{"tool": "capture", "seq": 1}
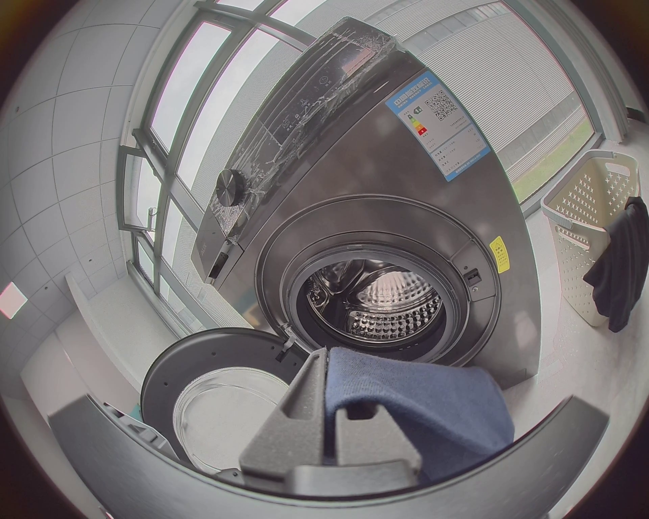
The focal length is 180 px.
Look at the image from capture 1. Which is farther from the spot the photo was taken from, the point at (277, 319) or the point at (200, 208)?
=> point at (200, 208)
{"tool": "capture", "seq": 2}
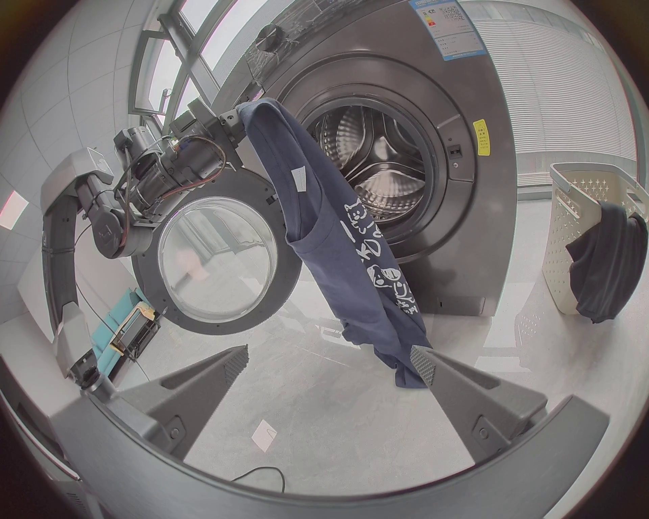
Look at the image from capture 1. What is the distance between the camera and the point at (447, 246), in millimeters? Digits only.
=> 201
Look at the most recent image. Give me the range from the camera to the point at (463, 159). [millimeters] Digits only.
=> 210
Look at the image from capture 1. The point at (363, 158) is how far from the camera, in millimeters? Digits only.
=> 182
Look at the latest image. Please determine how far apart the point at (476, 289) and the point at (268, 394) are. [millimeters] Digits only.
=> 745
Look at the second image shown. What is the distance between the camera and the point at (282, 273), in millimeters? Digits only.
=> 491
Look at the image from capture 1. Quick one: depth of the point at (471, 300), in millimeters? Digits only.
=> 219
